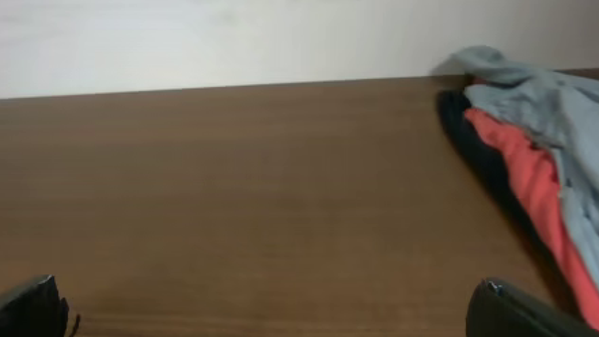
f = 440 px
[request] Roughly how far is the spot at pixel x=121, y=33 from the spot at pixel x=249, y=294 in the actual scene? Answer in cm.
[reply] Around 42.7 centimetres, point to point.
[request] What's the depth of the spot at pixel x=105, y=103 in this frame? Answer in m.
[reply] I'd say 0.589 metres.
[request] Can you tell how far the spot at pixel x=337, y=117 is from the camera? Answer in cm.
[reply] 52.7 centimetres from the camera.
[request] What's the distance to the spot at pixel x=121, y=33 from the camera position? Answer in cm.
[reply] About 57.1 centimetres.
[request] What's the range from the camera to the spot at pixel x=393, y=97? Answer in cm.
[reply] That's 56.6 centimetres.
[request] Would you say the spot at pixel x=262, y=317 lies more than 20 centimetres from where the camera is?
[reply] Yes
